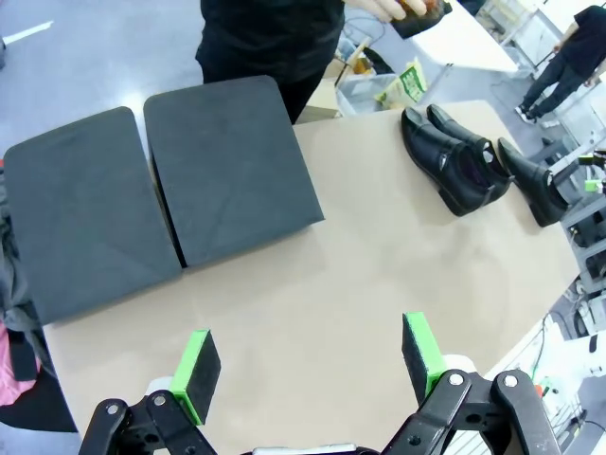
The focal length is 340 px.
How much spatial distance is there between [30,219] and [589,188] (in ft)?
3.08

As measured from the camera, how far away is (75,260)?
1.220ft

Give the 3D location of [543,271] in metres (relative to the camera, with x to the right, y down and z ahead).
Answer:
(0.600, 0.098, 0.716)

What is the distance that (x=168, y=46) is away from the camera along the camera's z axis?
5.828 feet

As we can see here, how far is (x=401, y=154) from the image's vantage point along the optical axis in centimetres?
70.3

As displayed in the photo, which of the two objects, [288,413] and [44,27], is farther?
[44,27]

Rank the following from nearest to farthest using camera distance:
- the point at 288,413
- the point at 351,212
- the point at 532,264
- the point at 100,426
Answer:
the point at 100,426 → the point at 288,413 → the point at 351,212 → the point at 532,264

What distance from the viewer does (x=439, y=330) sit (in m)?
0.57

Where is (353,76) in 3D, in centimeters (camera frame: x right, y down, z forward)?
(28.2, -90.7, 184.9)

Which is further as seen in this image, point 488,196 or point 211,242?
point 488,196

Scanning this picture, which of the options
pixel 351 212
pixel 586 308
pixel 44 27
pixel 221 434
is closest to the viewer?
pixel 221 434

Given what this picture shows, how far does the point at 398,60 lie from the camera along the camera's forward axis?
235.1 cm

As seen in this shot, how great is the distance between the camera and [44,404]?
678mm

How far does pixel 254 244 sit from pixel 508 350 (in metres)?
0.56

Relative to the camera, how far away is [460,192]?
2.078ft

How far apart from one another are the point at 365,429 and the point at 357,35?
2.63 metres

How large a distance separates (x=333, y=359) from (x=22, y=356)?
0.86 metres

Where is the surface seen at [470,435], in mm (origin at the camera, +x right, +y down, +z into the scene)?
(386, 474, 641)

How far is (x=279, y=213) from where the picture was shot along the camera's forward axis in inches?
19.32

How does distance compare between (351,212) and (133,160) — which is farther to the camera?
(351,212)

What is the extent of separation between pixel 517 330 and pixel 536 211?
337 millimetres

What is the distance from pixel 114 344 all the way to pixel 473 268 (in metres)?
0.66

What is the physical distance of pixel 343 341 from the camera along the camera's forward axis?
516mm
